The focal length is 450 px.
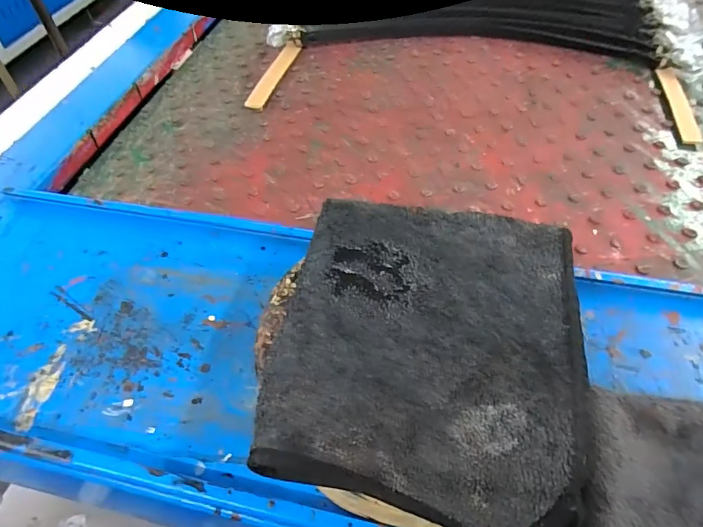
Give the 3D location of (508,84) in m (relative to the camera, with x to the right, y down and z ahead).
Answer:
(0.187, -0.214, 0.546)

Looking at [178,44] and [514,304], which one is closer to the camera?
[514,304]

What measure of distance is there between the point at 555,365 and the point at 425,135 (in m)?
0.320

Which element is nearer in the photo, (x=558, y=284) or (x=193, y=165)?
(x=558, y=284)

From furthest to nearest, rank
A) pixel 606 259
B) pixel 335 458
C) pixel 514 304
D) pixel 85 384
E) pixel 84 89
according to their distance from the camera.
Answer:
pixel 84 89 > pixel 606 259 > pixel 85 384 > pixel 514 304 > pixel 335 458

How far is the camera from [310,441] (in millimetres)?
196

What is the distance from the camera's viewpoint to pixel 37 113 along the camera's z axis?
53.1cm

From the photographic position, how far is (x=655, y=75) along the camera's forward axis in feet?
1.791

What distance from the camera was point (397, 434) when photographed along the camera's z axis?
0.649 feet

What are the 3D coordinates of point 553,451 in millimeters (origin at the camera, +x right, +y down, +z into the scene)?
(87, 81, 198)

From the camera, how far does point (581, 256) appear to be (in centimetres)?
37.3

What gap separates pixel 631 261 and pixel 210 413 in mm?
340

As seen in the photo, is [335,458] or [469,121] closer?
[335,458]

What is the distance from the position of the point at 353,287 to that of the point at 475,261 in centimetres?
7.4

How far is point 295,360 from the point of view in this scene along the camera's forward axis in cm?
23.0

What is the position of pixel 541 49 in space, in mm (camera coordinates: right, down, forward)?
(248, -280, 599)

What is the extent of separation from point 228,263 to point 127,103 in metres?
0.311

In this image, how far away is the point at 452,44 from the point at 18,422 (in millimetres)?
625

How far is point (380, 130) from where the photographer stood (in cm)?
49.1

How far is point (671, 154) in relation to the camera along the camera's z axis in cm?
45.6

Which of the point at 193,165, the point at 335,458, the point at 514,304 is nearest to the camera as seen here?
the point at 335,458

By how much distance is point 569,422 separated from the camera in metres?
0.205

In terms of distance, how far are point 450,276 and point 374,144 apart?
25.5 cm
